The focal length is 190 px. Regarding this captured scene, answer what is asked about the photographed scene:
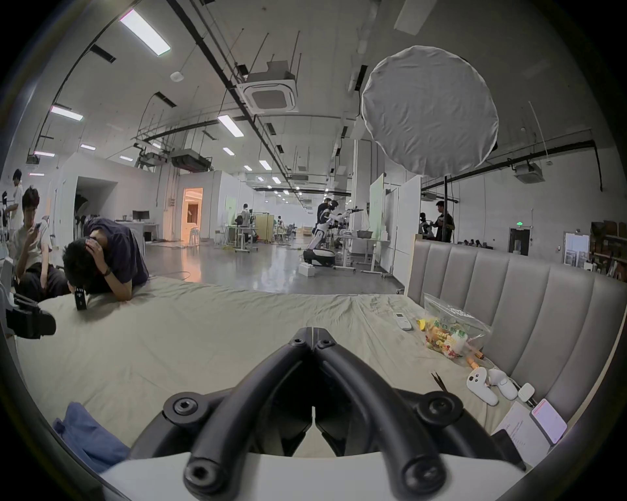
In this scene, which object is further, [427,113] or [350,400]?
[427,113]

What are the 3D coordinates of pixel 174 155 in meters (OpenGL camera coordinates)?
(-5.116, 3.505, -4.933)

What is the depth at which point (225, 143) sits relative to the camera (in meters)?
6.281

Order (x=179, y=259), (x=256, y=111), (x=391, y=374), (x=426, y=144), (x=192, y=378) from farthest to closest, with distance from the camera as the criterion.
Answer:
(x=179, y=259)
(x=256, y=111)
(x=426, y=144)
(x=391, y=374)
(x=192, y=378)

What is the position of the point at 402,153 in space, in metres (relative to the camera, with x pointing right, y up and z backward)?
(0.576, 0.633, -1.009)

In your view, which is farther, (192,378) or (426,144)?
(426,144)

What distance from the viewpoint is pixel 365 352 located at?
0.513 metres

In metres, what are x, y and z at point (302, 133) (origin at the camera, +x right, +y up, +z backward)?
(-0.424, 4.574, -6.339)

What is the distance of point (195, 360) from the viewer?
1.259ft

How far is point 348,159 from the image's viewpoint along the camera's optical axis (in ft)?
22.031

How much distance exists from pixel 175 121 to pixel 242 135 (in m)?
3.075

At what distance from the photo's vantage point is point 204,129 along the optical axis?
5.222 m

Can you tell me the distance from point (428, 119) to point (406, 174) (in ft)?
20.574

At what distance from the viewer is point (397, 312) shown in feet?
2.587

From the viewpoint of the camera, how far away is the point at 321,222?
4.127 meters

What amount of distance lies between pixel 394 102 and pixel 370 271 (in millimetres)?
3387

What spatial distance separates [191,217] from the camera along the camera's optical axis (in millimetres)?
6563

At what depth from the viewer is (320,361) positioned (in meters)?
0.075

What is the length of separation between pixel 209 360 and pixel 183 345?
0.119m

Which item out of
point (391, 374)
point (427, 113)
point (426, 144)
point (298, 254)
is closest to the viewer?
point (391, 374)

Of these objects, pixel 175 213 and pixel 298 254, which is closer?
pixel 298 254

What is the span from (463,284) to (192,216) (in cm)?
835.2

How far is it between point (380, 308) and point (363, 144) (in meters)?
6.420
